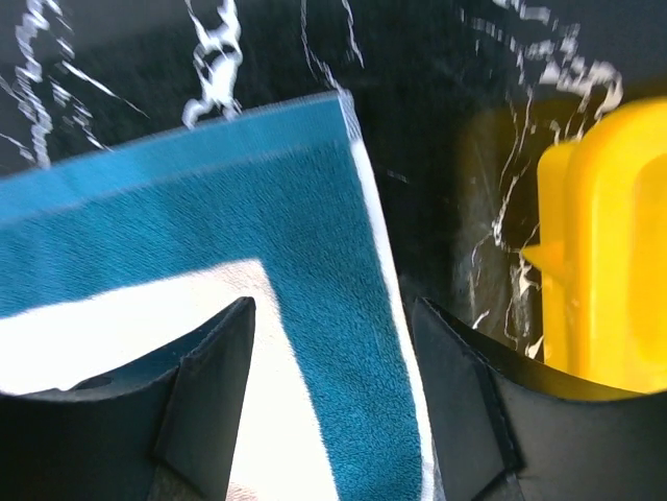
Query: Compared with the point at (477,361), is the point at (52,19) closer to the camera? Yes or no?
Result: No.
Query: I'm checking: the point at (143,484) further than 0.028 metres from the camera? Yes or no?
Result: Yes.
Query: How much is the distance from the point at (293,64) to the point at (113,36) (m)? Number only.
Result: 0.065
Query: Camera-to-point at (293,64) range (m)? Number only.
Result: 0.147
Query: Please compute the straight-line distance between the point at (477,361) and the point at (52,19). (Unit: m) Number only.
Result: 0.178
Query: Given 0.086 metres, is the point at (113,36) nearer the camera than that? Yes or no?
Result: No.
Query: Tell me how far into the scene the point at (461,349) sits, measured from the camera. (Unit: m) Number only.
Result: 0.096
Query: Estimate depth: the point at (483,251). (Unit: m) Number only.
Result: 0.168
